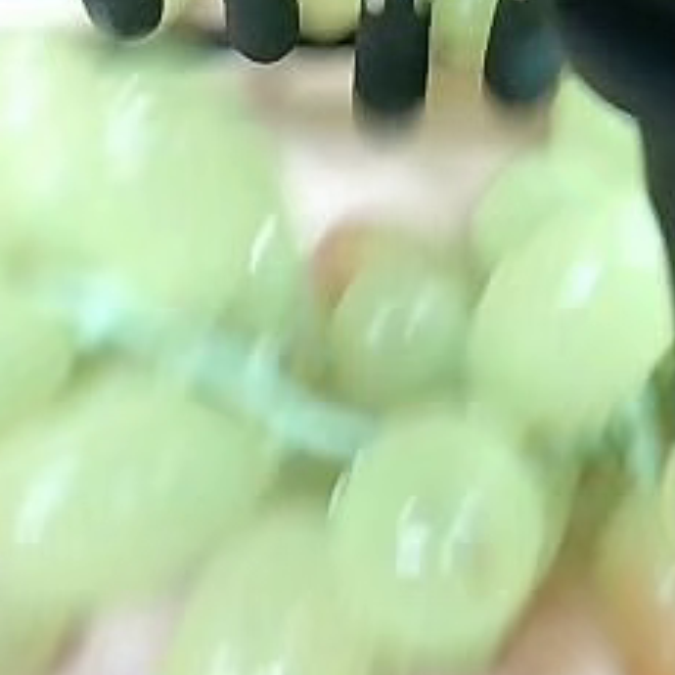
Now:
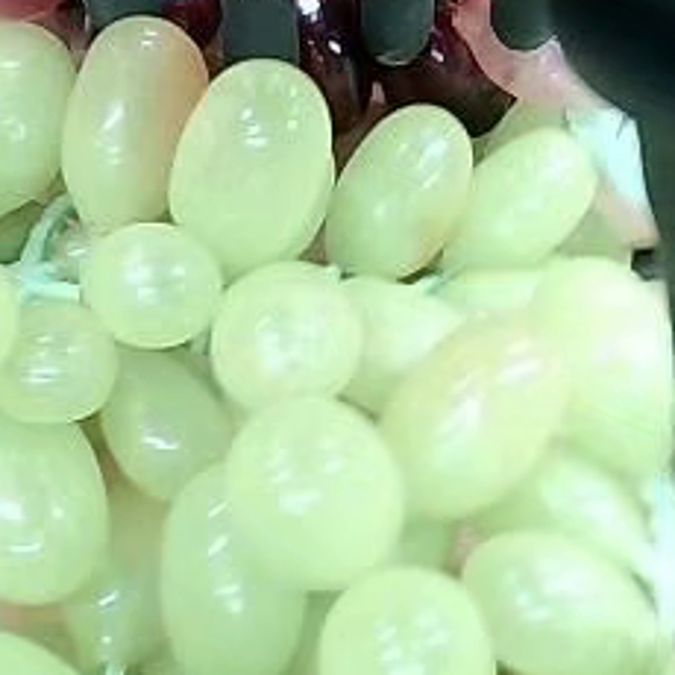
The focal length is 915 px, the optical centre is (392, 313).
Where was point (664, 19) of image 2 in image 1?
on the gripper
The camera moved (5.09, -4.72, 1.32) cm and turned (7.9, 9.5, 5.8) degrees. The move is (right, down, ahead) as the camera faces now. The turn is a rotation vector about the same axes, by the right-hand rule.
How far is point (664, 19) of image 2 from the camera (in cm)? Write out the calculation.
In image 1: it moves with the camera, so can't triangulate
Estimated depth ≈ 5.5 cm
